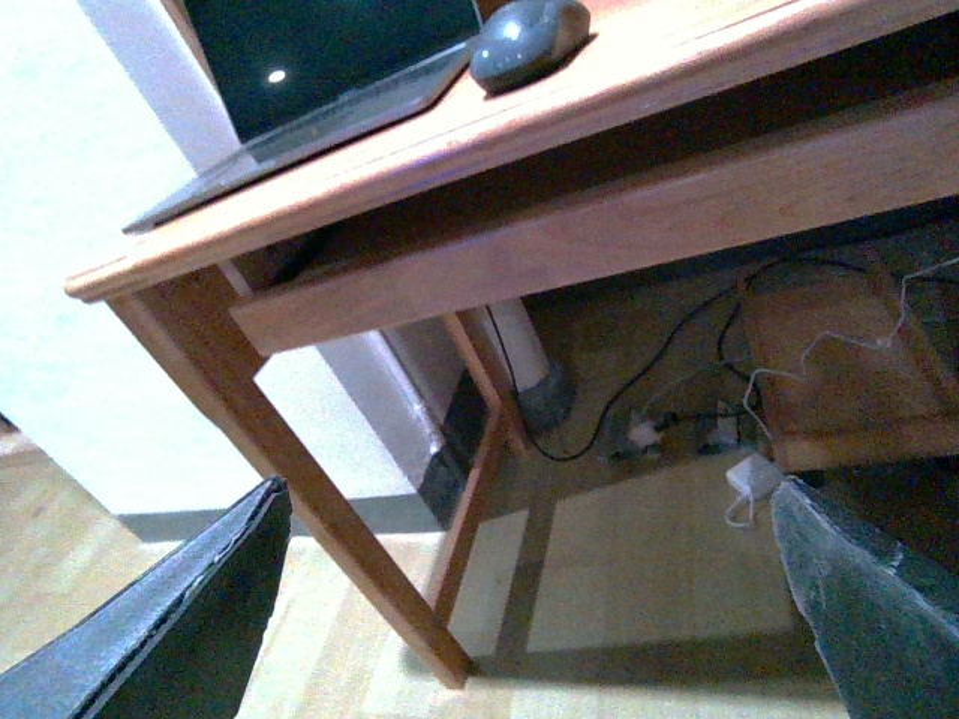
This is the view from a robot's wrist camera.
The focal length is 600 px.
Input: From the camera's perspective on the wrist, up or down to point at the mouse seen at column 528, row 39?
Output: Up.
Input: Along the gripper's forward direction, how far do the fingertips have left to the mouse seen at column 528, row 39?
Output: About 288 mm.
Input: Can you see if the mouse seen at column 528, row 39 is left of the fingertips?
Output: No.
